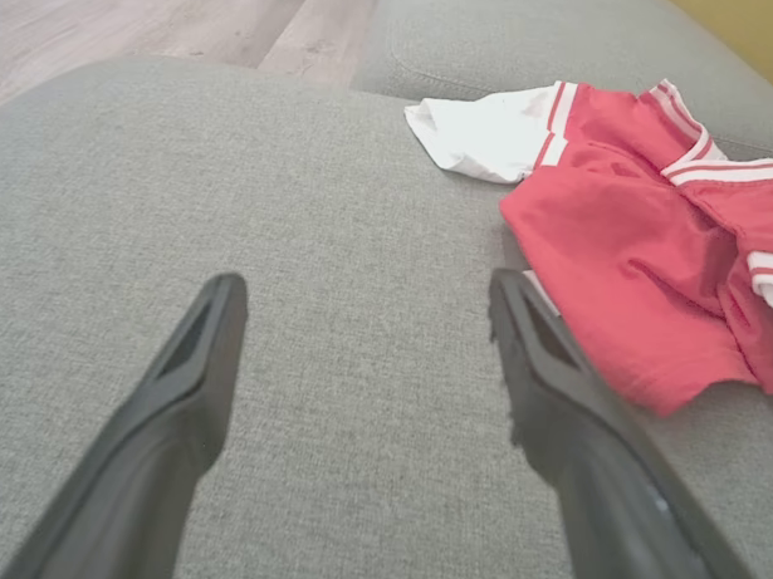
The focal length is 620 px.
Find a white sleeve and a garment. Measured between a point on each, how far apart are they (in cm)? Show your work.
White sleeve: at (484, 136), depth ≈ 41.1 cm
Garment: at (719, 280), depth ≈ 29.1 cm
Offset across the image ≈ 12.6 cm
Depth offset = 41.1 − 29.1 = 12.0 cm
Straight-line distance = √(offset across the image² + depth offset²) = √(12.6² + 12.0²) = 17.4 cm
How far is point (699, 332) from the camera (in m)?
0.270
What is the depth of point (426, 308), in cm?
27.7
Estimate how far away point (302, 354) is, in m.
0.247
